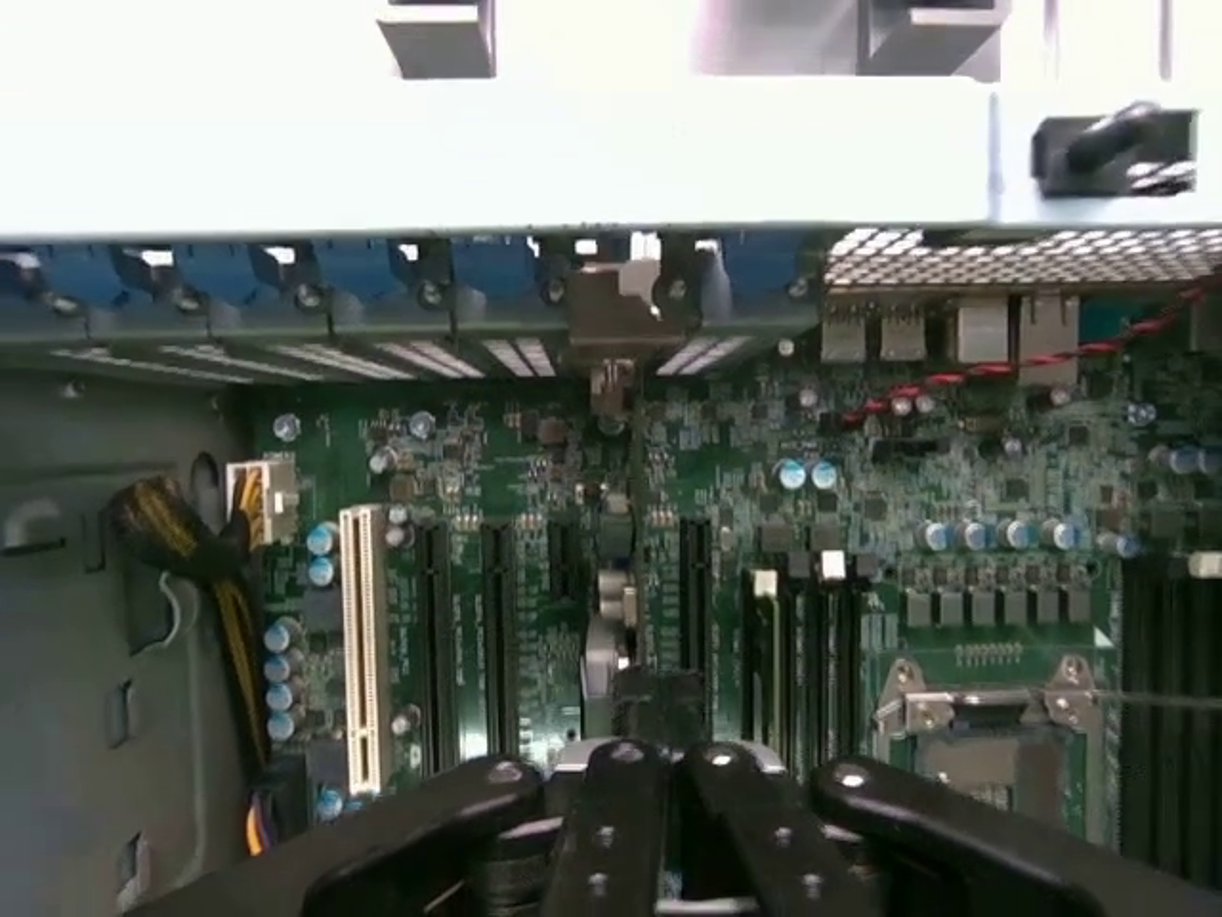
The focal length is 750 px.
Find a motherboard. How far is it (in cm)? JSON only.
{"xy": [867, 539], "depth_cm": 23.9}
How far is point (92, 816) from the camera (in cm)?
16.6
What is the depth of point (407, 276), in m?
0.120
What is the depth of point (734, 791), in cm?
9.8
